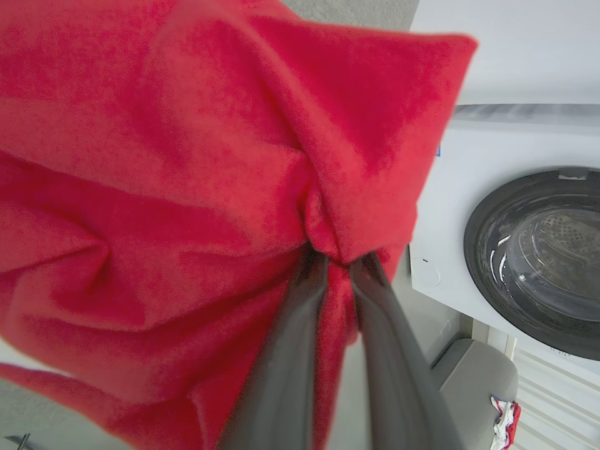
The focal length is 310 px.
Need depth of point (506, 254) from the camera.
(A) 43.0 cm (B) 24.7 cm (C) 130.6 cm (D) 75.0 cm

D

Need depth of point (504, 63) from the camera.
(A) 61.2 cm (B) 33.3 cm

A

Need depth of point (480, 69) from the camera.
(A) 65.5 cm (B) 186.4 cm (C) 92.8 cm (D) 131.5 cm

A

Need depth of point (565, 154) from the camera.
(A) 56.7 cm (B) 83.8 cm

A

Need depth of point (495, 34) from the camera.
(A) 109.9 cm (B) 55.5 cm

B

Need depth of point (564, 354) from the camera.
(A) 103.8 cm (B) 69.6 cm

B

